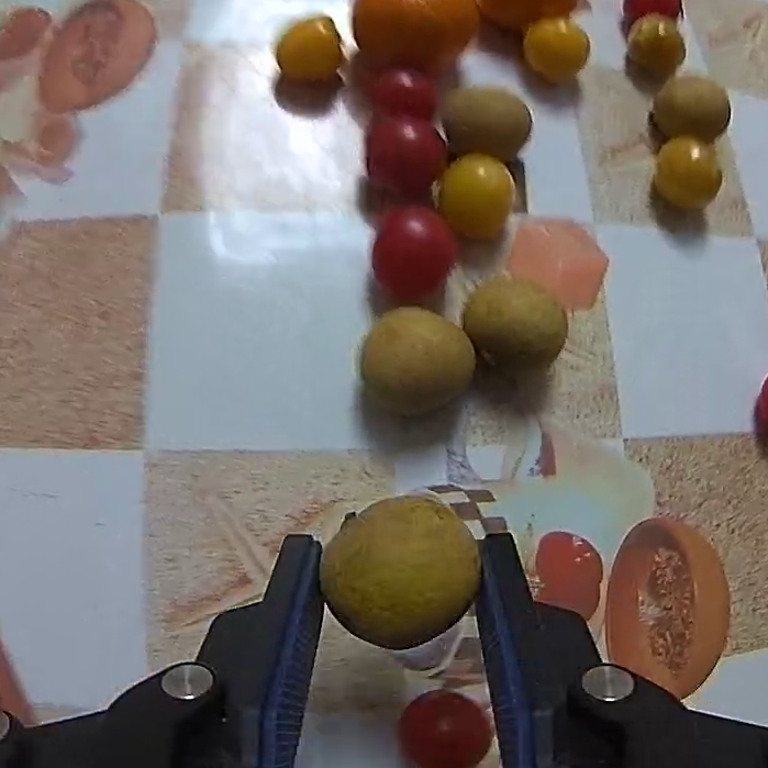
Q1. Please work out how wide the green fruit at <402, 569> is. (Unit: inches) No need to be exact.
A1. 1 inch

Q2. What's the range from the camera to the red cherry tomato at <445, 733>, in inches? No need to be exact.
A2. 5 inches

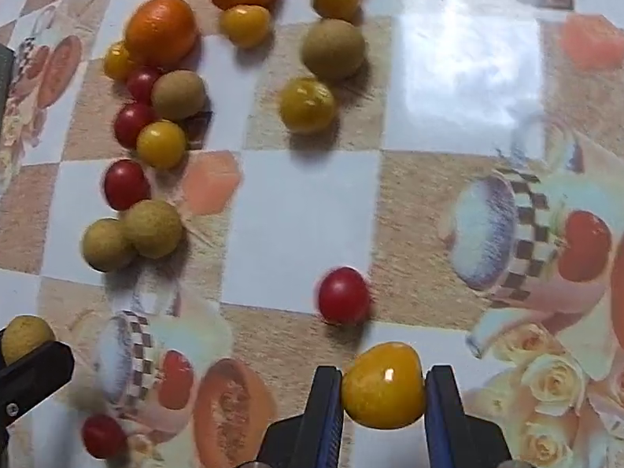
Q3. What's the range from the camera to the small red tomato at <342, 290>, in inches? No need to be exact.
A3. 7 inches

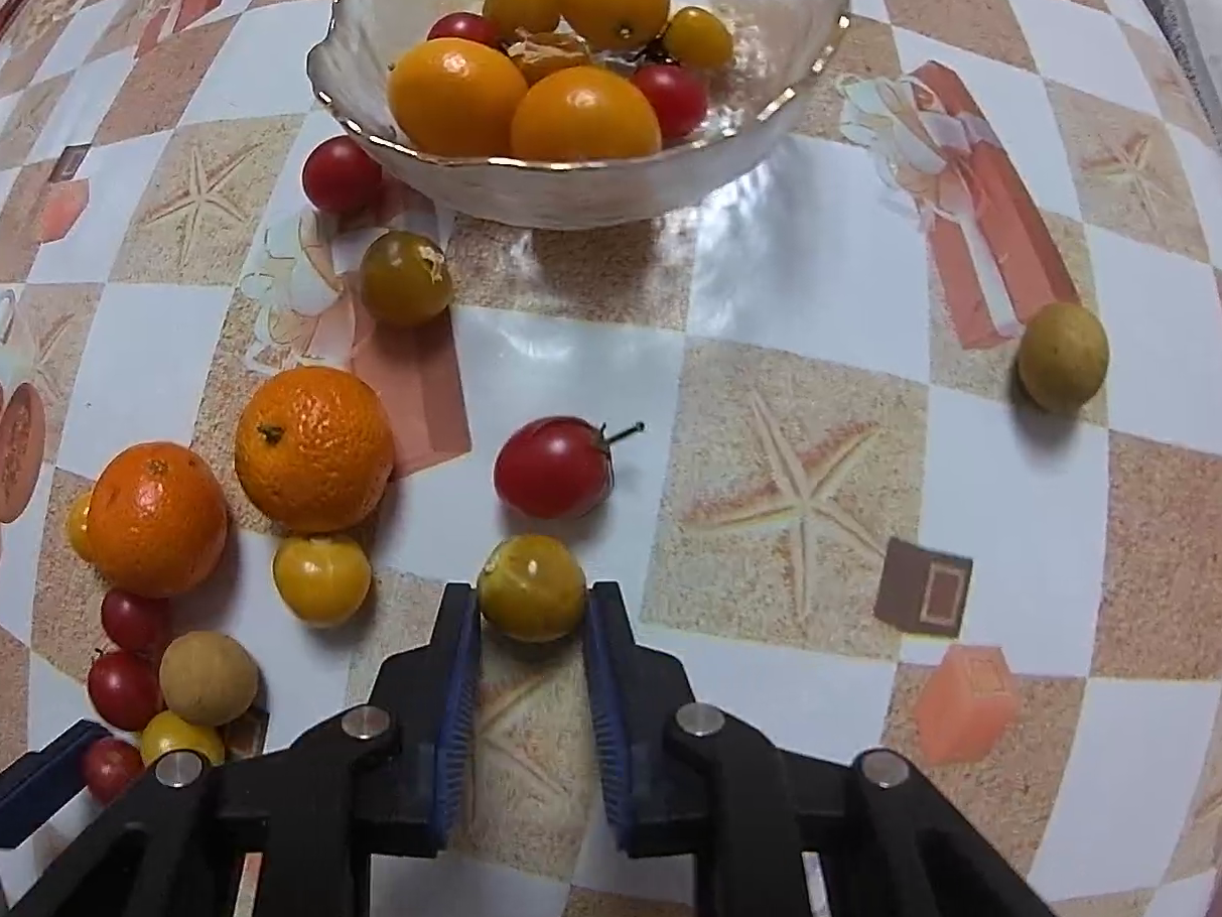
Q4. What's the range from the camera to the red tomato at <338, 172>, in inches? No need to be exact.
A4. 6 inches

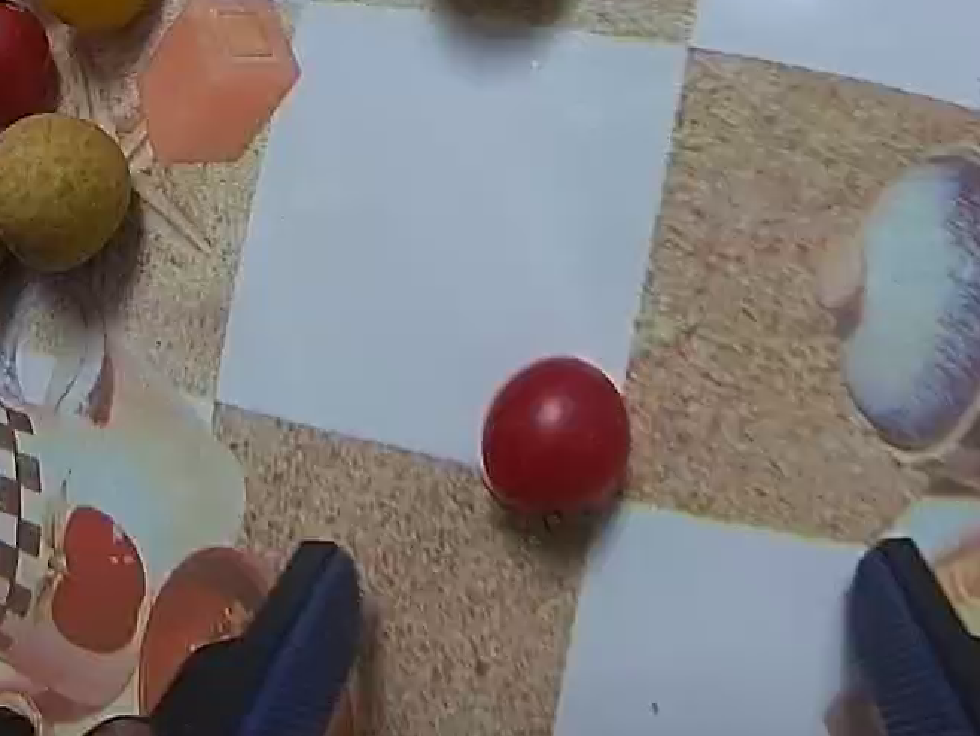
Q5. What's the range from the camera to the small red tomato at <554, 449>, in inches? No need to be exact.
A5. 5 inches

